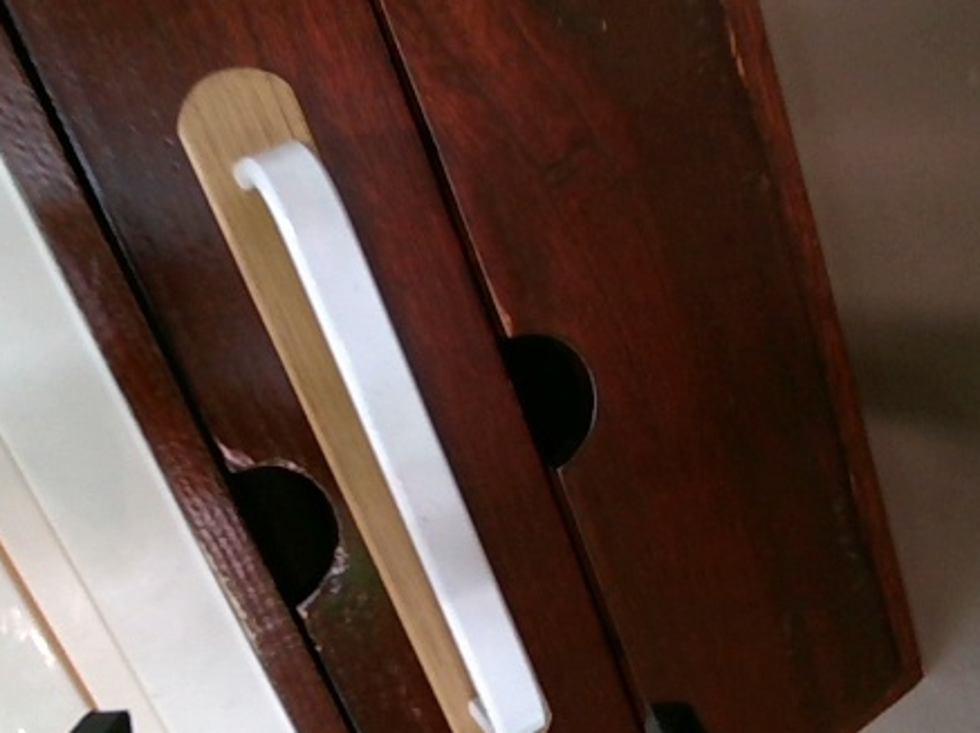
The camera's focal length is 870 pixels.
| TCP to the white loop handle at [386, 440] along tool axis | 0.044 meters. |
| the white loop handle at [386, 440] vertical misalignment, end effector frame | Up 0.036 meters. |
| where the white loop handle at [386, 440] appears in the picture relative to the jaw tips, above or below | Above. |
